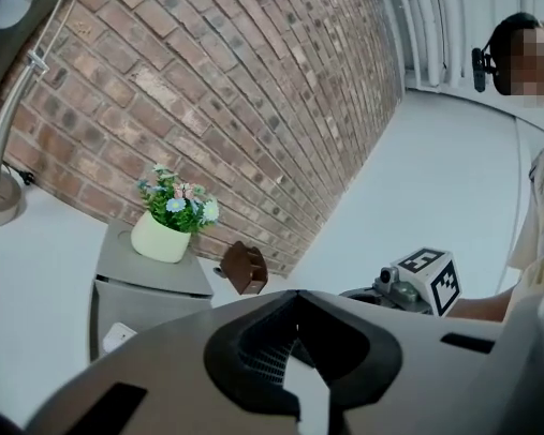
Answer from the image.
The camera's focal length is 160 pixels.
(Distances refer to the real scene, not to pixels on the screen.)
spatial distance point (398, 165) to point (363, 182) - 27.9 centimetres
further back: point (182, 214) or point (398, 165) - point (398, 165)
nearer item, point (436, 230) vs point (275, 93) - point (275, 93)
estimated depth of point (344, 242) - 89.8 centimetres
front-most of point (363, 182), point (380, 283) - point (380, 283)
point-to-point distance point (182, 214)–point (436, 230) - 109.7 centimetres
